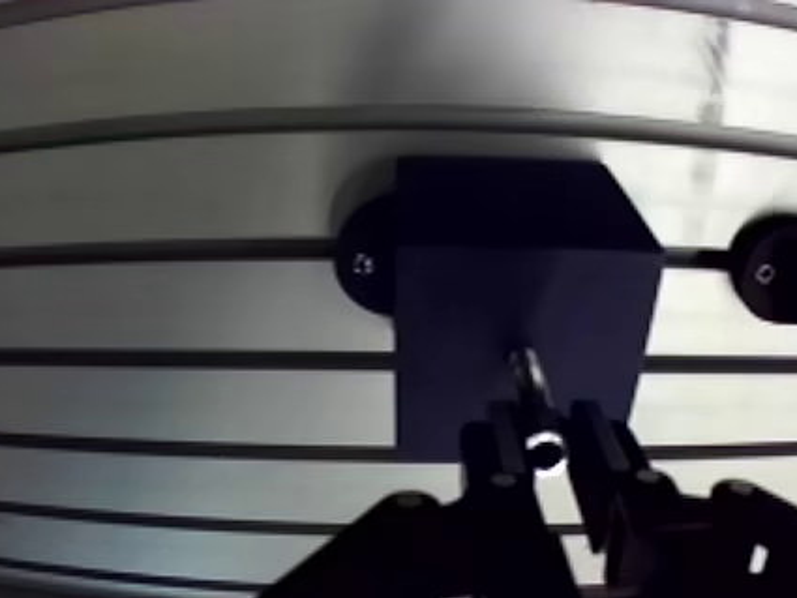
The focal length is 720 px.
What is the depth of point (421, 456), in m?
0.227
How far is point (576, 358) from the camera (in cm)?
20.8
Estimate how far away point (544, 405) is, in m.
0.184
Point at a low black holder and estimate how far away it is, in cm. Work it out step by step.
Position in the image: (501, 254)
Edge pixels: (394, 317), (663, 250)
Size in pixels = sqrt((663 - 394)^2 + (317 - 250)^2) = 277 px
Physical size ≈ 7.7 cm
Distance = focal length * physical size / size in pixels = 720 * 7.7 / 277 = 20.0 cm
